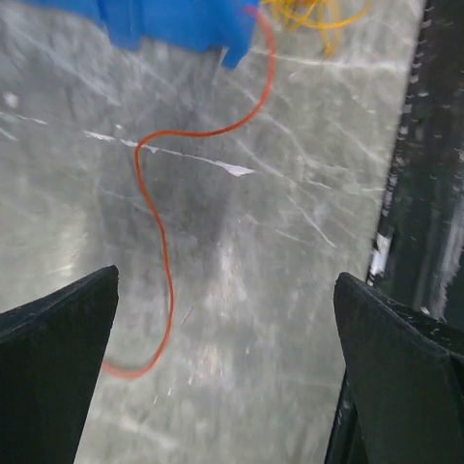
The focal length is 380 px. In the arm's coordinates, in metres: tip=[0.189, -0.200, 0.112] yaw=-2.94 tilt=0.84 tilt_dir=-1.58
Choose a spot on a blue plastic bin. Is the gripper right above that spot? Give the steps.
Blue plastic bin: pixel (193, 24)
Spot straight below the gripper: (196, 250)
Error right in the image ≈ -0.002 m
Error up in the image ≈ 0.143 m
Image right, in the arm's axes = (cos(yaw), sin(yaw)) = (cos(-2.94), sin(-2.94)) = (-0.980, -0.200)
Image up, in the arm's axes = (-sin(yaw), cos(yaw)) = (0.200, -0.980)
Move = error right × image right + error up × image up = -0.002 × (-0.980, -0.200) + 0.143 × (0.200, -0.980) = (0.031, -0.140) m
Goal = tip + move = (0.189, -0.200) + (0.031, -0.140) = (0.220, -0.340) m
Distance to move = √(0.031² + (-0.140)²) = 0.143 m
Lined up (within 0.02 m)? 0.143 ≥ 0.02, so no
